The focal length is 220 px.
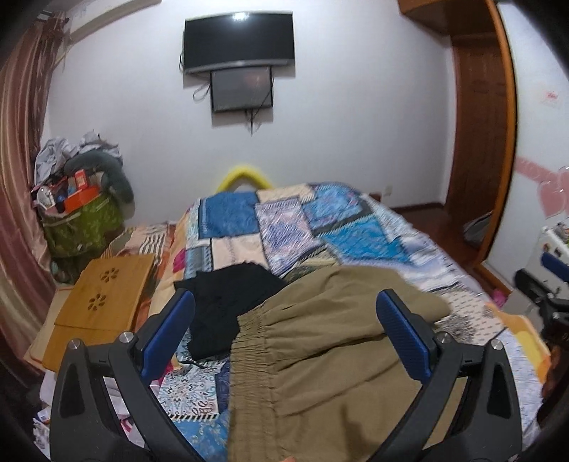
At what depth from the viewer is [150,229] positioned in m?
0.899

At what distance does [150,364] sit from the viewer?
0.061 m

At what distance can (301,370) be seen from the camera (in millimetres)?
228

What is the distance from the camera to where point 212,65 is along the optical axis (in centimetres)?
103.6

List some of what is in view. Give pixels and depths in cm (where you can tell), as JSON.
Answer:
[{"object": "TV", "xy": [238, 43]}, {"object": "elastic waistband", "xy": [256, 341], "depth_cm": 28.3}, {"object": "black garment", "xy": [228, 306], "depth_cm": 47.9}, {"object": "wooden lap tray", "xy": [103, 299], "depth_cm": 46.5}, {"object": "patchwork bedspread", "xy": [285, 227], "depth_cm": 74.7}]

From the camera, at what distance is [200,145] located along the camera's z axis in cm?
133.9

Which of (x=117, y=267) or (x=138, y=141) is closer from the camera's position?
(x=117, y=267)

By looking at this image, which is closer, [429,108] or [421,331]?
[421,331]

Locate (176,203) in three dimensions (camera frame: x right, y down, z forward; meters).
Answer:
(-0.815, -0.189, 1.481)

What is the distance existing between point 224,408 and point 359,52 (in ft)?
6.649

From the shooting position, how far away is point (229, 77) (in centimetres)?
110.8

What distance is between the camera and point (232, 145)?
1397mm

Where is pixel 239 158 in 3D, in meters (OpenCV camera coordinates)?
(-0.321, -0.494, 1.452)

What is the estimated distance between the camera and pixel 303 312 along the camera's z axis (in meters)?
0.328

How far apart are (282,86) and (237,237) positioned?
45.97 inches

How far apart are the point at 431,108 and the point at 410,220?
1.168 metres

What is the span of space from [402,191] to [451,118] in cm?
105.8
